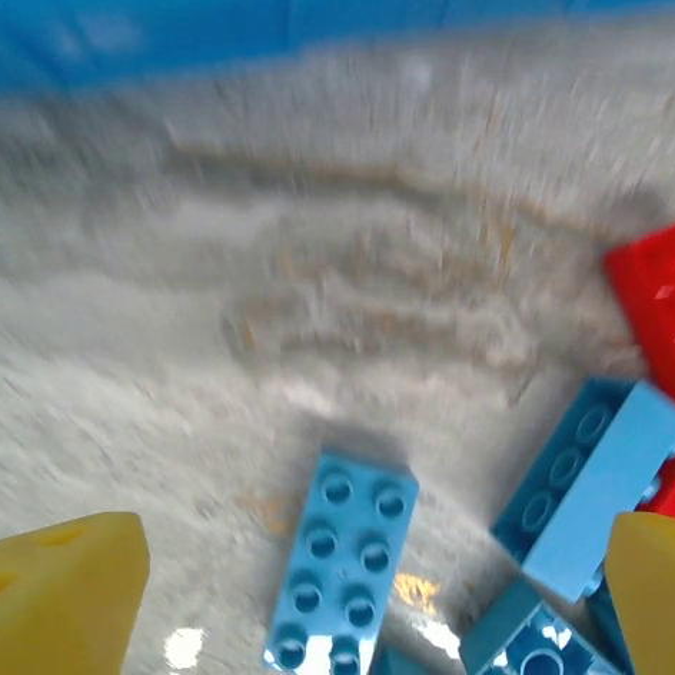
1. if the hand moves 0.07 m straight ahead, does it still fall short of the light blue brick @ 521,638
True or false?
False
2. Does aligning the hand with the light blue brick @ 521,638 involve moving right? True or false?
True
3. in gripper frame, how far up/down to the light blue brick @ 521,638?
Down: 0.082 m
